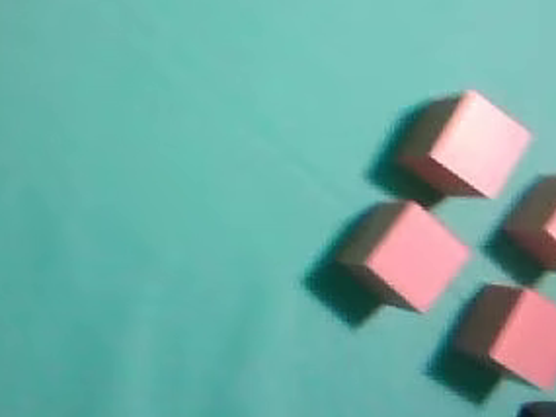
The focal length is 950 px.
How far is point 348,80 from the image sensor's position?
1.214 feet

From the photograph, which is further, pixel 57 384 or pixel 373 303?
pixel 373 303

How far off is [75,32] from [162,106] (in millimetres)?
40

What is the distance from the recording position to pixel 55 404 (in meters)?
0.331

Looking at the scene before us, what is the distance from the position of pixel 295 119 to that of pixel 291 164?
0.056 feet

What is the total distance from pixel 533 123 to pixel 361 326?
0.111 metres

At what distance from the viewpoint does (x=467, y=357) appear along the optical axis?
1.281 ft

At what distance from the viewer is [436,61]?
384 millimetres

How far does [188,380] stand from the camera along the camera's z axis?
1.141 ft

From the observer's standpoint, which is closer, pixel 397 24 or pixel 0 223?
pixel 0 223

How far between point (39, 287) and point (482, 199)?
18.0cm

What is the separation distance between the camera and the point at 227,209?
353 millimetres

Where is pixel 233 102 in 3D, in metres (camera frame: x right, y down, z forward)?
(-0.017, -0.039, 0.353)

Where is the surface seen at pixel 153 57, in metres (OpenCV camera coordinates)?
(-0.045, -0.054, 0.341)

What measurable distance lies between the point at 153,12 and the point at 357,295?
133mm

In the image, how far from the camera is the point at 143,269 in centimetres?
34.1

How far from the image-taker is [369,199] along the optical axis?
374 millimetres

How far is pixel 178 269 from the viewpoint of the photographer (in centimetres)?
34.6

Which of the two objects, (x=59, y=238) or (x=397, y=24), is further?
(x=397, y=24)

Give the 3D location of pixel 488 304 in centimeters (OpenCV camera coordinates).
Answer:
(8.2, 3.8, 38.3)

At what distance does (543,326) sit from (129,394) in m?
0.157
